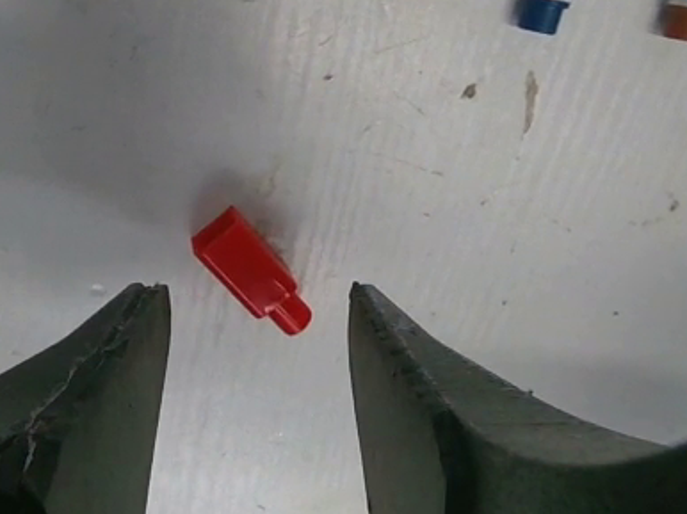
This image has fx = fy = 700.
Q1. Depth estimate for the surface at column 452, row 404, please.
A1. 86 mm

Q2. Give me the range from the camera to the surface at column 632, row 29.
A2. 175 mm

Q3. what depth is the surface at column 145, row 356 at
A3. 120 mm

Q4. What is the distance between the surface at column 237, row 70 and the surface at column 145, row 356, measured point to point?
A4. 67 mm

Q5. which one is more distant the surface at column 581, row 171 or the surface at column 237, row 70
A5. the surface at column 581, row 171

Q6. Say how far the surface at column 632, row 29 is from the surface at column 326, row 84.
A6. 77 mm

